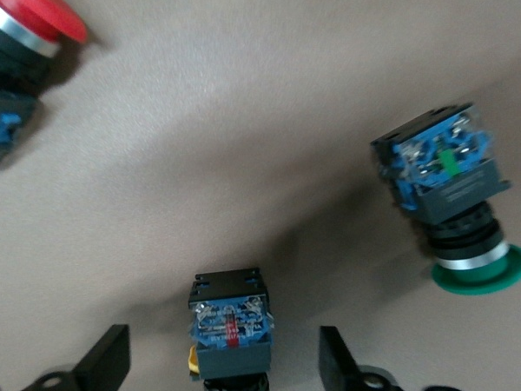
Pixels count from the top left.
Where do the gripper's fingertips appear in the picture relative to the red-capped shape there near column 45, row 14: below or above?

In the picture, the gripper's fingertips are below the red-capped shape there near column 45, row 14.

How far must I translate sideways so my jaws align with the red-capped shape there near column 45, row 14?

Probably 0.058 m left.

